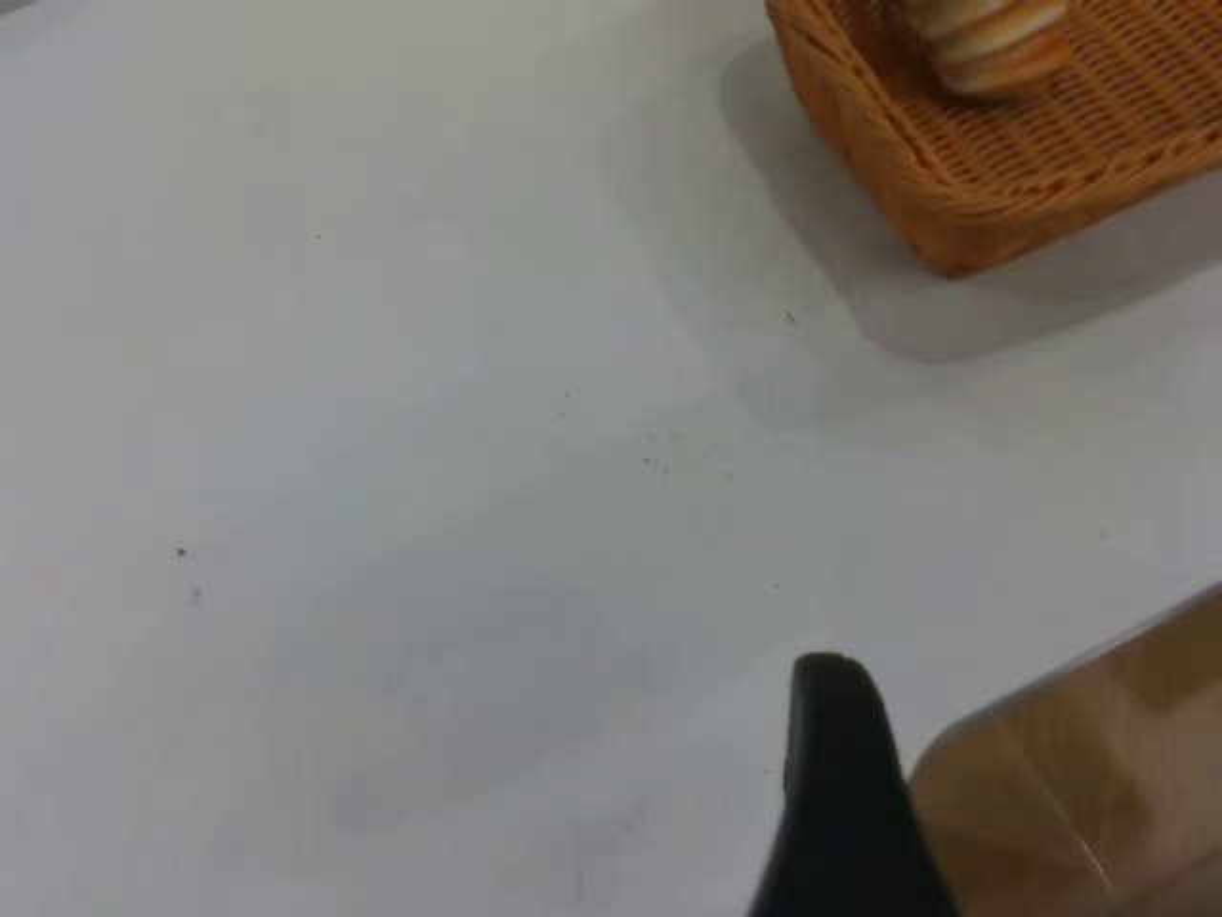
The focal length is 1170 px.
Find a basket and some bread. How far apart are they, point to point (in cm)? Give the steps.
Basket: at (1117, 104), depth ≈ 52.5 cm
Bread: at (986, 46), depth ≈ 48.5 cm
Gap in the image plane ≈ 7.1 cm
Depth gap = 52.5 - 48.5 = 4.0 cm
Straight-line distance = sqrt(gap in the image plane^2 + depth gap^2) = sqrt(7.1^2 + 4.0^2) = 8.1 cm
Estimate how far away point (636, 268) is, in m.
0.53
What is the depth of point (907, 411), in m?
0.48
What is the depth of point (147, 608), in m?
0.47
